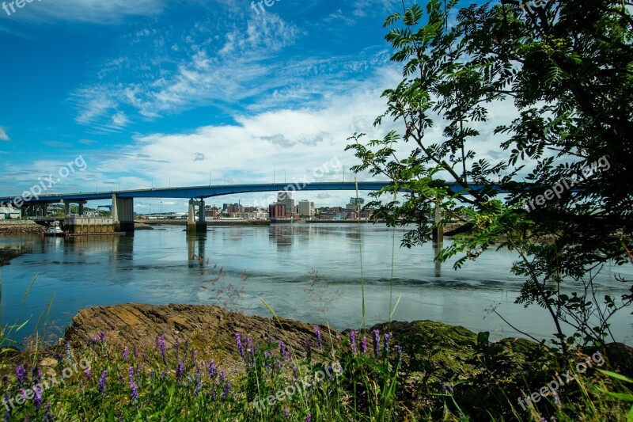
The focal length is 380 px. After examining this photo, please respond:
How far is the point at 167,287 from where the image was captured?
16.6 metres

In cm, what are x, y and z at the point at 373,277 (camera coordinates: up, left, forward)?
(-347, -295, 1980)

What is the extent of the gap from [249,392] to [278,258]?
2717 centimetres

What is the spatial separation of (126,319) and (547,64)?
841 cm

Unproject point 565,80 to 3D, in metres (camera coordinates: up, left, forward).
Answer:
(1.10, -2.10, 3.20)

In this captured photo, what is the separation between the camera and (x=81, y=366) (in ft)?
10.6

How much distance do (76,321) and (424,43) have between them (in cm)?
786

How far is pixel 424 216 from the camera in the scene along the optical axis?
3494mm

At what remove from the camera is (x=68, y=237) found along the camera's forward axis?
61.0m

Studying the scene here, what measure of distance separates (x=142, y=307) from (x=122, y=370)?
5.41 meters

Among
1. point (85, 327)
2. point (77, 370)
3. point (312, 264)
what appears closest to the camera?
point (77, 370)

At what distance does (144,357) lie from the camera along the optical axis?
4832 millimetres

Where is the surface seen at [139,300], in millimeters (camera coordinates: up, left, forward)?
(-3306, 6539, 14031)

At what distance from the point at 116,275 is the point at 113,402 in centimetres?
2103

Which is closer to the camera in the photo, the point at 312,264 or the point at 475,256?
the point at 475,256

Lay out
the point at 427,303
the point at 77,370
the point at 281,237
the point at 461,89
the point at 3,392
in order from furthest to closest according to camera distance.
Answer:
the point at 281,237, the point at 427,303, the point at 461,89, the point at 77,370, the point at 3,392

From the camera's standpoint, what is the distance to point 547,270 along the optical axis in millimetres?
3709

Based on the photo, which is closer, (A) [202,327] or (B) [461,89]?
(B) [461,89]

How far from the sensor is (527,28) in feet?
11.8

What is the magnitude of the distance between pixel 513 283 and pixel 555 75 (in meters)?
17.5

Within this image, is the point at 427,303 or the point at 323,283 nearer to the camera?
the point at 427,303

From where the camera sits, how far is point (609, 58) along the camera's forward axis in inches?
130

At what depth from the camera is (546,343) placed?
8422mm
